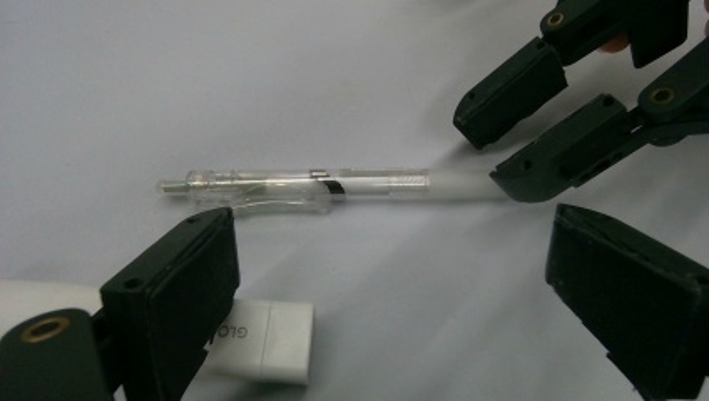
1. Between the surface at column 373, row 376 and the surface at column 32, row 87, how much farther out is the latter?
4.8cm
2. So is the small white eraser at column 270, row 340 further from the camera than 5cm, would you say? Reply YES or NO.
YES
3. For this image, determine the depth of the surface at column 291, row 311.
9.9cm
4. Seen from the camera, which is farther off, the surface at column 535, row 144 or the surface at column 602, row 331?
the surface at column 535, row 144
5. Is the separation between the surface at column 479, row 296 and the camera under 30cm? Reply YES or NO.
YES
6. For the log: distance between the surface at column 373, row 376 and the small white eraser at column 270, row 340?
3.6cm
7. Range to the surface at column 99, row 184?
13.6cm
8. I want to know how far the surface at column 32, row 87 is from the surface at column 291, row 311.
15.8cm
